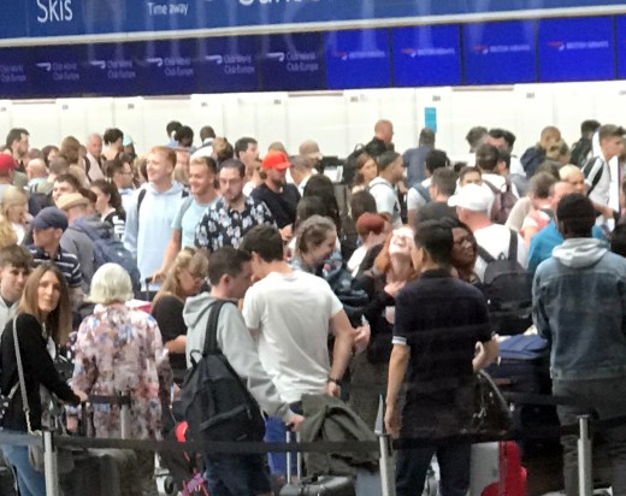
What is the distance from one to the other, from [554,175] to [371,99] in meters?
4.80

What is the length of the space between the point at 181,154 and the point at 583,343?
7.80 metres

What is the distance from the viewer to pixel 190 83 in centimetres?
1771

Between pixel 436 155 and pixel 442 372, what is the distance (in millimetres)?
5775

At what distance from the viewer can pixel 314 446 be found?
23.8 ft

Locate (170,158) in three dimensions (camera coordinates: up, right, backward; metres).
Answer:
(0.64, -1.02, -12.44)

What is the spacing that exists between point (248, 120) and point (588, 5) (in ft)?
13.1

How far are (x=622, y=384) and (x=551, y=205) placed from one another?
3018 mm

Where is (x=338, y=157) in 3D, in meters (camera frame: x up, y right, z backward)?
(0.86, 0.24, -16.50)

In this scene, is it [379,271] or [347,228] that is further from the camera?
[347,228]

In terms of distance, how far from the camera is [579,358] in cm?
821

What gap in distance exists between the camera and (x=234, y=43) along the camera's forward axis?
17.4 m

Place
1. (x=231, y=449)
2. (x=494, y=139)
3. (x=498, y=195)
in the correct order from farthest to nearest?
1. (x=494, y=139)
2. (x=498, y=195)
3. (x=231, y=449)

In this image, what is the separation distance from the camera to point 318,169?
1552cm

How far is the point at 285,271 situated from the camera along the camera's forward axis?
8.21 meters

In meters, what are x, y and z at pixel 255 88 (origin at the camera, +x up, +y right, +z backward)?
(1.57, -0.56, -17.18)

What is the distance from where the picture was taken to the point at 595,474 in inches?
326

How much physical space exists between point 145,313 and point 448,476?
1612 millimetres

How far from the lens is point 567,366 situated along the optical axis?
325 inches

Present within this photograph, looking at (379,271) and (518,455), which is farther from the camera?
(379,271)

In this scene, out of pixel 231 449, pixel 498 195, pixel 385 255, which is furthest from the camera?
pixel 498 195

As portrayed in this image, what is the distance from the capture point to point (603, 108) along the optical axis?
14.8 m

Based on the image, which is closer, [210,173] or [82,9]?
[210,173]
